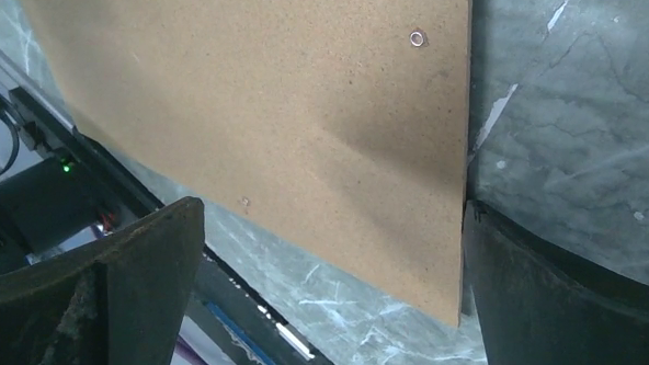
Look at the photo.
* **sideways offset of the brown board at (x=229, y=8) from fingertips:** 3.8 centimeters left
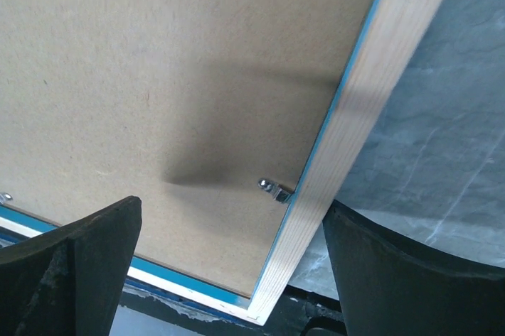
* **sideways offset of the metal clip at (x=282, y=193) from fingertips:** 2.5 centimeters right
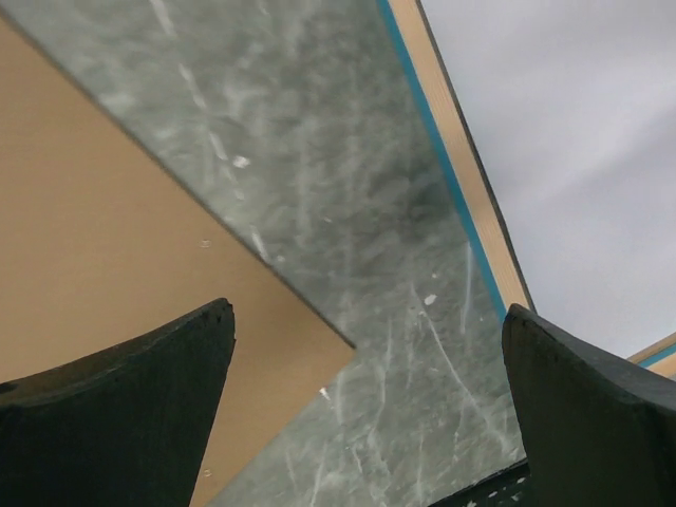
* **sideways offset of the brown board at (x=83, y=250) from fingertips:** 16.3 centimeters left
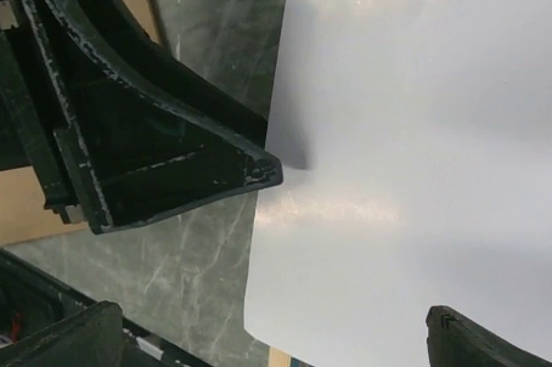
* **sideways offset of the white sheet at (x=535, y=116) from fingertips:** 10.2 centimeters right
